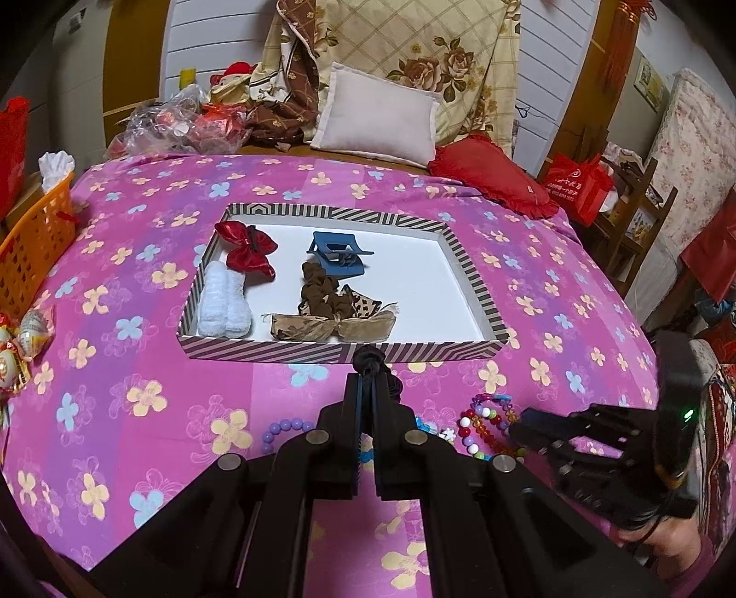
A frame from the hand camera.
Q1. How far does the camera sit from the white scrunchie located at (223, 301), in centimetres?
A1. 22.8 cm

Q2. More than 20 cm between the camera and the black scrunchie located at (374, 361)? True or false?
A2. False

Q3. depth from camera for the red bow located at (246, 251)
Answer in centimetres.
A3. 28.0 cm

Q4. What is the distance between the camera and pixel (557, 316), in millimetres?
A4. 394 mm

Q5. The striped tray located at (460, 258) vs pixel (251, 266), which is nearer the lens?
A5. Pixel (251, 266)

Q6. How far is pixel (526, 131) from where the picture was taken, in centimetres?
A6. 96.1 cm

